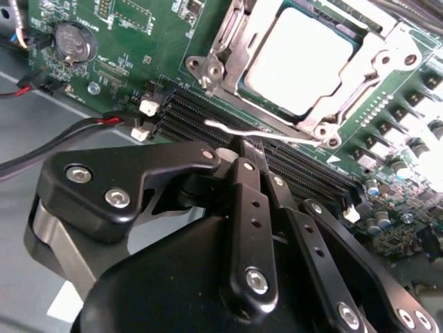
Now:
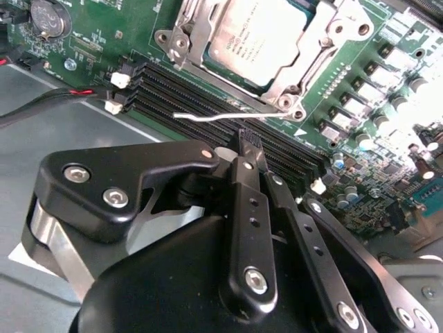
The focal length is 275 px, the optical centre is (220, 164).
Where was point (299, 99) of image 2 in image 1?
[336, 128]
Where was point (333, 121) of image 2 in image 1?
[370, 150]
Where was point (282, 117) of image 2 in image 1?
[317, 145]
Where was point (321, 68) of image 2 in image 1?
[362, 97]
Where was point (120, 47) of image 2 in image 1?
[148, 72]
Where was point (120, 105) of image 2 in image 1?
[147, 132]
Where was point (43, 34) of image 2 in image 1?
[67, 59]
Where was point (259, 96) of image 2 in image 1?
[295, 124]
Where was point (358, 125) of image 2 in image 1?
[395, 153]
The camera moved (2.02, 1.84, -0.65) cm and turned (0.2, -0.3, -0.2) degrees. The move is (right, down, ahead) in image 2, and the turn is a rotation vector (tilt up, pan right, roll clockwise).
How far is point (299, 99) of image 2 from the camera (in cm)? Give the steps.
In image 1: (336, 128)
Lens distortion: small
With the camera's turn undone = (336, 128) rotated by (-0.2, 0.3, 0.2) degrees = (338, 129)
Disparity in x = 338 − 299 = 39 px
Pixels from centre = 338 − 220 = 118 px
Depth = (focal length × move right − pixels from centre × move ahead) ÷ disparity = (275 × 2.02 − 118 × (-0.65)) ÷ 39 = (555.5 − (-76.7)) ÷ 39 = 632.2 ÷ 39 = 16.2 cm
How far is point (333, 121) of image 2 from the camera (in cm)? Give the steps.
In image 1: (370, 150)
Lens distortion: small
With the camera's turn undone = (370, 150) rotated by (-0.2, 0.3, 0.2) degrees = (372, 151)
Disparity in x = 372 − 333 = 39 px
Pixels from centre = 372 − 220 = 152 px
Depth = (focal length × move right − pixels from centre × move ahead) ÷ disparity = (275 × 2.02 − 152 × (-0.65)) ÷ 39 = (555.5 − (-98.8)) ÷ 39 = 654.3 ÷ 39 = 16.8 cm
